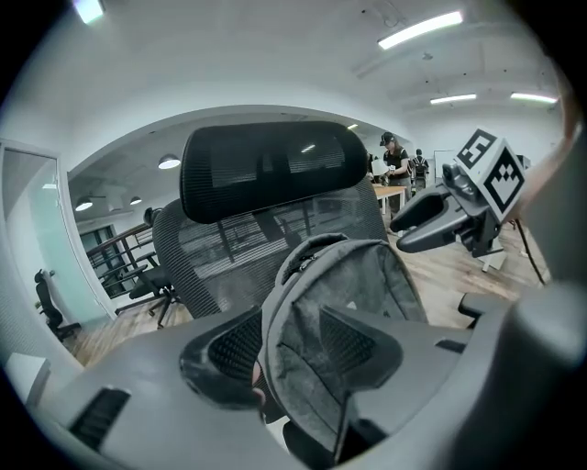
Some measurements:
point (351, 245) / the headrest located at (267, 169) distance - 18.6 centimeters
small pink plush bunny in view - No
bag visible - Yes
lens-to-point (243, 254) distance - 23.0 centimeters
